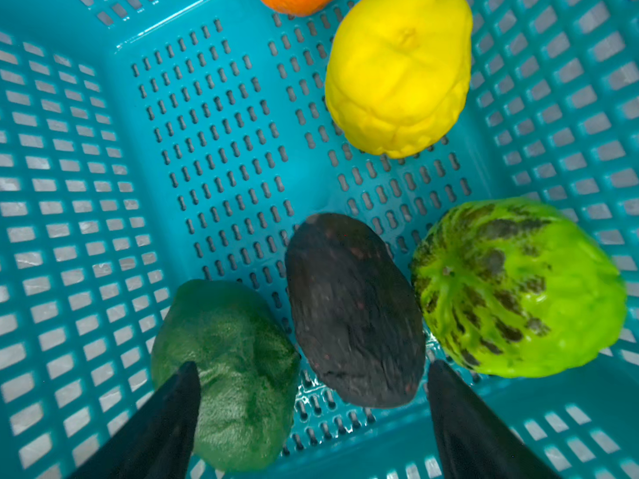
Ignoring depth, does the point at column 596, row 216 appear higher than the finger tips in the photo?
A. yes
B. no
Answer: A
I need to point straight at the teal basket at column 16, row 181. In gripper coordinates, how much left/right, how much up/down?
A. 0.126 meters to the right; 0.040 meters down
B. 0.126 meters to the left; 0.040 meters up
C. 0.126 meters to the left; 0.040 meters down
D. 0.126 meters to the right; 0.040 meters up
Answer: B
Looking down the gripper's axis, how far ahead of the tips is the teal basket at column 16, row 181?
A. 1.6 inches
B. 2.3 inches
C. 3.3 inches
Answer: B
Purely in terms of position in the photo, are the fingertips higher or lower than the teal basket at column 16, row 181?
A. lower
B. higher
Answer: A
